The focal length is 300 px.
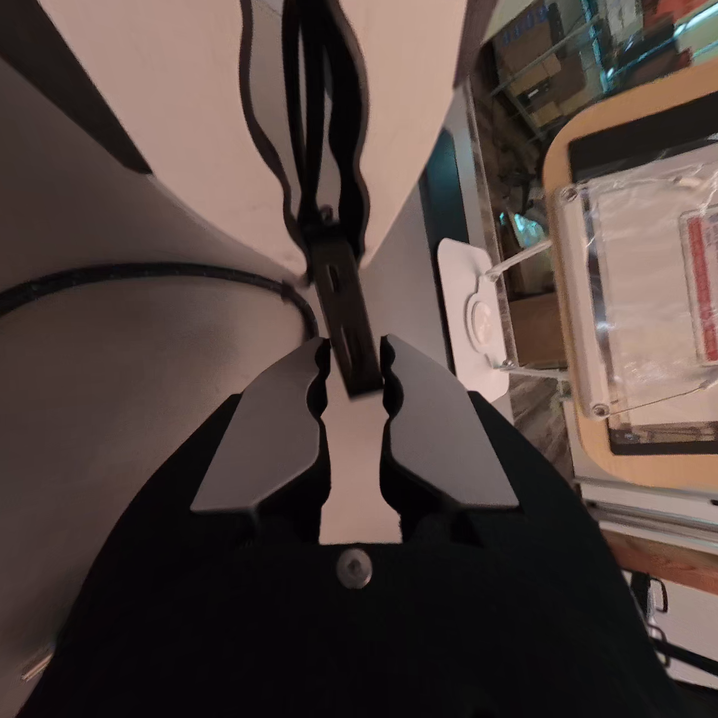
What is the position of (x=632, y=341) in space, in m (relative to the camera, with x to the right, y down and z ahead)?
(0.237, -0.015, 0.261)

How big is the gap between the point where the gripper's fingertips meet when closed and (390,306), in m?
0.161

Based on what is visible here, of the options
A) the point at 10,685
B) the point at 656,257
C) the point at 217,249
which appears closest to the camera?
the point at 10,685

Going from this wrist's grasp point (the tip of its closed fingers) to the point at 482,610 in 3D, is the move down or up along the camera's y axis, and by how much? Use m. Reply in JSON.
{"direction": "down", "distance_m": 0.045}

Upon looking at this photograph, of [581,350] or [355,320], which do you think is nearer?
[355,320]

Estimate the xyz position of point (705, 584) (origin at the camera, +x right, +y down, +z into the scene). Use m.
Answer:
(2.183, 1.422, 1.898)

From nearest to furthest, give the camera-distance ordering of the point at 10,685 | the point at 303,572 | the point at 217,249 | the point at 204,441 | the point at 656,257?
the point at 303,572 < the point at 204,441 < the point at 10,685 < the point at 217,249 < the point at 656,257

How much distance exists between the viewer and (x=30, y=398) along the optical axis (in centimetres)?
12.5

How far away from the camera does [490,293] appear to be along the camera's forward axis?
460 millimetres

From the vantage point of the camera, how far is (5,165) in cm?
12.6

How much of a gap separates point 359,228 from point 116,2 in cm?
5.8

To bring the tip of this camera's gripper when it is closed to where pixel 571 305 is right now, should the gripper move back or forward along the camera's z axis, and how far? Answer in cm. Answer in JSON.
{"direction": "forward", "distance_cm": 12.7}

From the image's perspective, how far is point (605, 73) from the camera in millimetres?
2849

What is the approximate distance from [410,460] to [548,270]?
11.497 feet

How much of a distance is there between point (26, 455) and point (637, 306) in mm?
406

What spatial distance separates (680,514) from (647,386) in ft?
13.694

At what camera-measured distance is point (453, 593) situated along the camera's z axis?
0.155 feet

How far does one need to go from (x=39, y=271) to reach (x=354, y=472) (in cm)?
21.8

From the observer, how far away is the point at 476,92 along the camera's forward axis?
2633 mm

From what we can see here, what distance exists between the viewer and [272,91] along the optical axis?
0.224 m

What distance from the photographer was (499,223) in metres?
2.662

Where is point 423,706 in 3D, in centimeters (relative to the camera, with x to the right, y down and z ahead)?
(0.8, 4.3, 3.7)

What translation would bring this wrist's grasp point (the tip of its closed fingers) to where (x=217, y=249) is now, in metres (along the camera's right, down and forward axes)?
(-0.085, -0.059, 0.039)

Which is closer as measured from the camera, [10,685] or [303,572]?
[303,572]

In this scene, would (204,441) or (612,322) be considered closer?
(204,441)

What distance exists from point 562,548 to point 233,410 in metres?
0.084

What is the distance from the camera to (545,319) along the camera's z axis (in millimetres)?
2377
